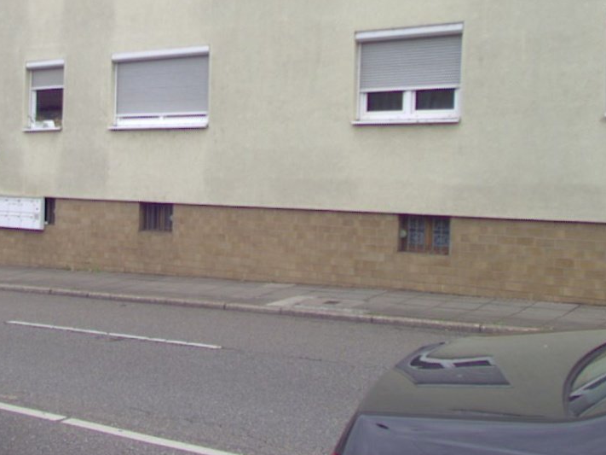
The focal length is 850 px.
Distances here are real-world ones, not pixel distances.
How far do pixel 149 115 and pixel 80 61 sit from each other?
1.96 m

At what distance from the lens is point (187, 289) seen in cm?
1392

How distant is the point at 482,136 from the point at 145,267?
632 cm

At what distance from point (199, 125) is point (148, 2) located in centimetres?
246

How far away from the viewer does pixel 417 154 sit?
13125 millimetres

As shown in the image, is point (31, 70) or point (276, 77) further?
point (31, 70)

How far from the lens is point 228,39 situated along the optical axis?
1451 cm

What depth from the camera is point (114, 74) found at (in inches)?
620

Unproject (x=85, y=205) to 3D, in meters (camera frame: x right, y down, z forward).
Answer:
(-4.19, -0.39, 16.13)

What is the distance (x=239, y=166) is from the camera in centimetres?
1448

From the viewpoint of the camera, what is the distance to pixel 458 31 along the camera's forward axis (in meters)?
12.9

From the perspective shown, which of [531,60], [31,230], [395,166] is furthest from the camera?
[31,230]

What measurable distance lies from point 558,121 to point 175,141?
6.26m

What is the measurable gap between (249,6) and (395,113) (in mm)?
3089

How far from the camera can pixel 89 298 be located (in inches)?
518

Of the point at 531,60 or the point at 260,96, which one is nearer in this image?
the point at 531,60

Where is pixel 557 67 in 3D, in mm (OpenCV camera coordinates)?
(3311, -2089, 12263)

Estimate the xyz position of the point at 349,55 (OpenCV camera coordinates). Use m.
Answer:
(0.69, -2.60, 13.54)

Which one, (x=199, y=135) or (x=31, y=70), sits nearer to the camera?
(x=199, y=135)

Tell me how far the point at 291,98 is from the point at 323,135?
800mm

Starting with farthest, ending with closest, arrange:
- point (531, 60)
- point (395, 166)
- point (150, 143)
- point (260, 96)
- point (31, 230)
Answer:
1. point (31, 230)
2. point (150, 143)
3. point (260, 96)
4. point (395, 166)
5. point (531, 60)

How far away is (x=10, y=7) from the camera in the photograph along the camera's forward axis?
1692 cm

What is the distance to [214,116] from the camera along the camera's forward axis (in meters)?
14.7
